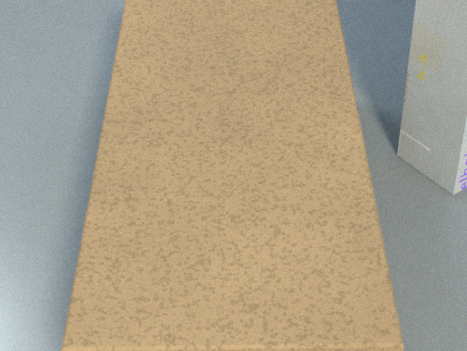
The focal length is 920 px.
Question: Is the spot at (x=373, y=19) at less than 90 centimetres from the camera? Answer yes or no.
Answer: yes

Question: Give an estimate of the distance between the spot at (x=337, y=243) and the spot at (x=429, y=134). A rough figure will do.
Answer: 13 centimetres

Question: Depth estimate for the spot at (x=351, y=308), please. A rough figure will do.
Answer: 27 centimetres

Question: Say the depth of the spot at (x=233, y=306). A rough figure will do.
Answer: 27 centimetres

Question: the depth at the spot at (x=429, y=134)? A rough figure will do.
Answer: 40 centimetres

